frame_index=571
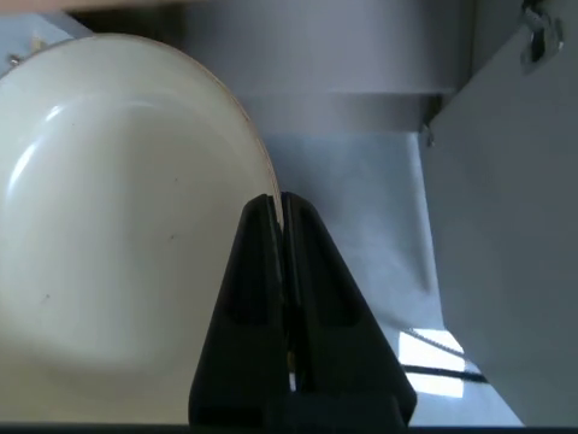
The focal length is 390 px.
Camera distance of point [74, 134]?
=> ~17.6 centimeters
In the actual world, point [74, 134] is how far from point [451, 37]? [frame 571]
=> ~51.0 centimeters
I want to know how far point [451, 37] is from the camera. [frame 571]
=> ~53.3 centimeters
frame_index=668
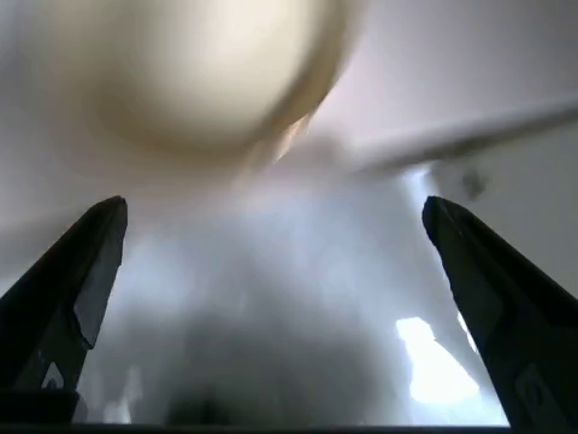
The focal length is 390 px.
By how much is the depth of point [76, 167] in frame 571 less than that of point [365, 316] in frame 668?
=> 45.2 centimeters
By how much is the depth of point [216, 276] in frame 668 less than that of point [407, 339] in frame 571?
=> 34.2 centimeters
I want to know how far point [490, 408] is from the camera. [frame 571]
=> ~95.8 centimeters
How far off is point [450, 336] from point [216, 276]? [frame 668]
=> ~37.2 centimeters
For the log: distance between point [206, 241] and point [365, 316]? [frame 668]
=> ~27.7 centimeters
